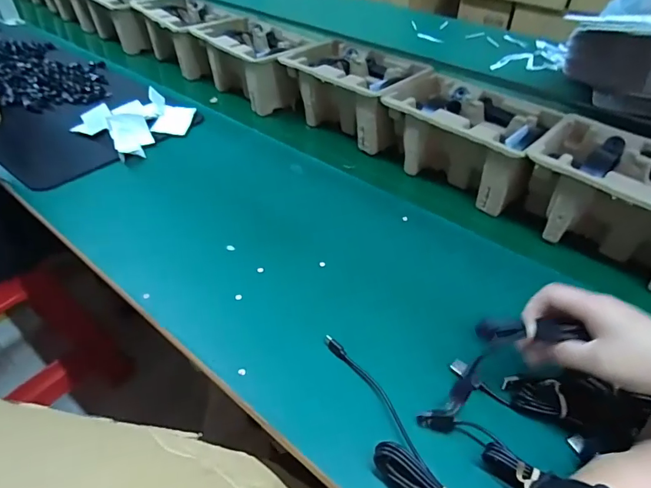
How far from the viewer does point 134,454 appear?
1.325 feet

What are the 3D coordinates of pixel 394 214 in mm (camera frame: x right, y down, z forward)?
(93, -39, 585)

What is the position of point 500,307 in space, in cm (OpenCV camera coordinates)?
(18.9, 6.9, 46.8)

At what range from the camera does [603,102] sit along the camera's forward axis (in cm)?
85.5

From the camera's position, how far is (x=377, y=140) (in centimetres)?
68.9

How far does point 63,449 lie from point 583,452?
451 millimetres

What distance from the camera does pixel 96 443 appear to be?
1.341 ft

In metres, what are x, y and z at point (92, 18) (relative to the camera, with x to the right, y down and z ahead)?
(-0.569, -0.552, 1.061)

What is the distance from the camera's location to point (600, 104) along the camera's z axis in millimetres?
850

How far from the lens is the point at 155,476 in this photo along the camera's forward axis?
384mm

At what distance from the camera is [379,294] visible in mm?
505

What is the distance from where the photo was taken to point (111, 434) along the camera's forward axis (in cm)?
42.6

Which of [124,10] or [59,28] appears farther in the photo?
[59,28]

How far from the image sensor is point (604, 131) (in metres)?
0.55

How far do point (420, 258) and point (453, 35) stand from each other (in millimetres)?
886

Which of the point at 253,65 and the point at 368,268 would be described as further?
the point at 253,65

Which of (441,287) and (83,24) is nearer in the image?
(441,287)

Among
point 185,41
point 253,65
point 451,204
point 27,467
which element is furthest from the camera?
point 185,41

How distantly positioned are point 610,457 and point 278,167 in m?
0.53

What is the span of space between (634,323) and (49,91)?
950 mm

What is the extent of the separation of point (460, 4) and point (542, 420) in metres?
2.24

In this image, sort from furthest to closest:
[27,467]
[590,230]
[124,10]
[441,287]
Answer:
[124,10] → [590,230] → [441,287] → [27,467]

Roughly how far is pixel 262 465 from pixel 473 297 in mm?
281
